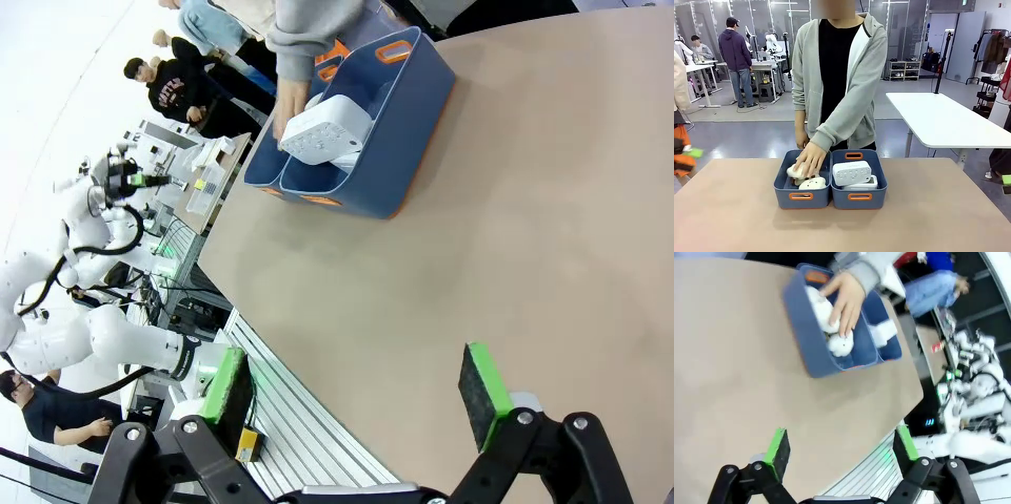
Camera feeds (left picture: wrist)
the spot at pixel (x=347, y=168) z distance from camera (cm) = 56
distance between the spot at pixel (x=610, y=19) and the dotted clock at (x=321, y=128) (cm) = 42
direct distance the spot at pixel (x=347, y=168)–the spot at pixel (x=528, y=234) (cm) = 31
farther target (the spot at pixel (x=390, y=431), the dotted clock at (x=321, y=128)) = dotted clock at (x=321, y=128)
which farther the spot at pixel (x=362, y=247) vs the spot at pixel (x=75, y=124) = spot at pixel (x=75, y=124)
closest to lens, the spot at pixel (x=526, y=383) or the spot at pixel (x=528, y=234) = spot at pixel (x=526, y=383)
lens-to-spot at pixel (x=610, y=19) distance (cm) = 31
